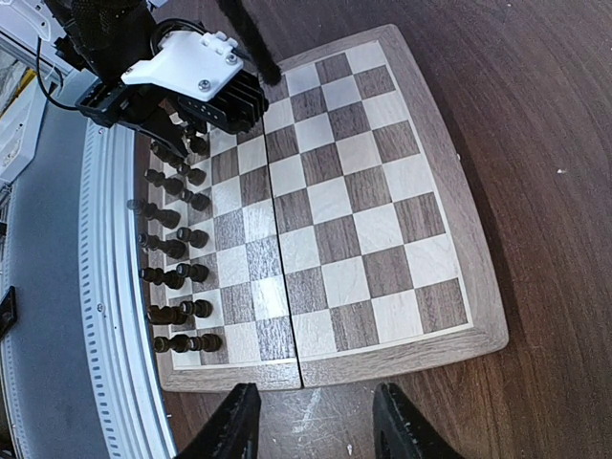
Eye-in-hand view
**What distance is the spot at pixel (430, 36) from the camera at? Answer in cm.**
26.9 cm

**Say the depth of the spot at pixel (338, 433). Answer in cm.**
21.5 cm

**How far off is the spot at pixel (180, 208) from whoever took this picture? Answer in cm.**
28.9 cm

**Does the spot at pixel (466, 58) fall at a range of less than 50 cm from the camera?**
yes

**how far the spot at pixel (452, 261) from the spot at pixel (466, 58)
Answer in cm.**
19.5 cm

**Give me the range from the camera to the spot at pixel (404, 252). Answer in cm.**
21.0 cm

**Give me the range from the camera to the spot at pixel (452, 261). Answer in cm.**
19.7 cm

